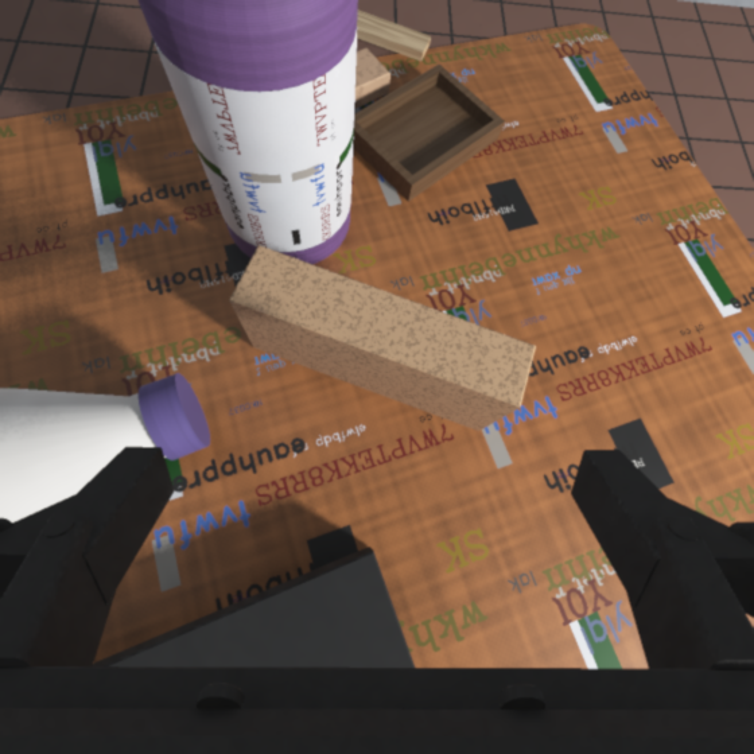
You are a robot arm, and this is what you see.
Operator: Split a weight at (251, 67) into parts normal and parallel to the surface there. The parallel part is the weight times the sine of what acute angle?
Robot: 90°
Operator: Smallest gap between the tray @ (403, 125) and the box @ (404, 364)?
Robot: 8.5 cm
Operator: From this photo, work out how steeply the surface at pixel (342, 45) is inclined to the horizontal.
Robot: 90°
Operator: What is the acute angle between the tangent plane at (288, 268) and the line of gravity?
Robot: 90°
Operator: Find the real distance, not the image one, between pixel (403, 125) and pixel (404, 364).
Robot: 16.9 cm
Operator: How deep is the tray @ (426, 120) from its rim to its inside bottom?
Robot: 0.8 cm
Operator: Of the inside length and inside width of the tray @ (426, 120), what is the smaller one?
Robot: 4.6 cm
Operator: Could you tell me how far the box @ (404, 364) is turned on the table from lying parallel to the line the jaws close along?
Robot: 20°
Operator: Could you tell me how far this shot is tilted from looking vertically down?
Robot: 18°
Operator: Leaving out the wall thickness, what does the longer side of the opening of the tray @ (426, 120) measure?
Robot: 6.5 cm
